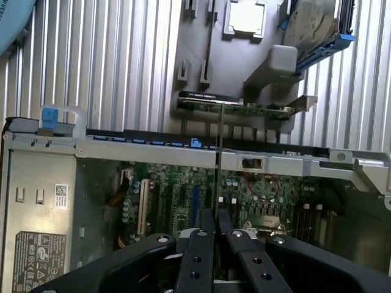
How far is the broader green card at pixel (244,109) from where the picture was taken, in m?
Its depth is about 0.332 m.
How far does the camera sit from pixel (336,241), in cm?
About 35.8 cm from the camera.
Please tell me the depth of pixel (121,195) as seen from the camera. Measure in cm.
About 35.4 cm.
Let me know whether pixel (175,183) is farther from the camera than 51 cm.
no
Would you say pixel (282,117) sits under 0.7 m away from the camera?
yes
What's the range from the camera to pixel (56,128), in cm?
Approximately 24.5 cm.
